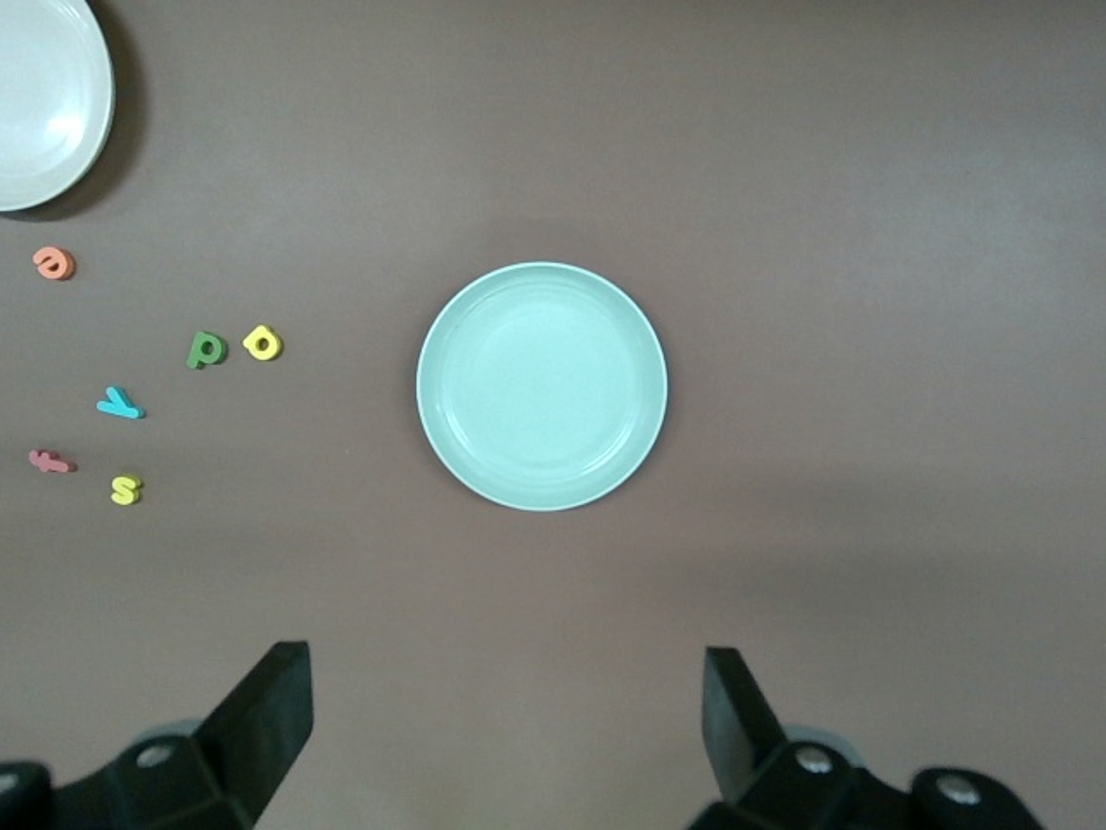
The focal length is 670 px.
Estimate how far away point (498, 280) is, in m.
0.523
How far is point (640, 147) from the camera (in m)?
0.525
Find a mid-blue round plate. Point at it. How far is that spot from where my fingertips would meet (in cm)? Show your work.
Where the fingertips would meet: pixel (513, 661), depth ≈ 16.4 cm
Mid-blue round plate: pixel (543, 379), depth ≈ 55.1 cm
Forward = object depth − fingertip depth = 55.1 − 16.4 = 38.7 cm
Right of the fingertips ≈ -0.1 cm
Down from the fingertips ≈ -9.1 cm
Distance = √(forward² + right² + down²) = √(38.7² + (-0.1)² + (-9.1)²) = 39.8 cm
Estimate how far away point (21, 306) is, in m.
0.551
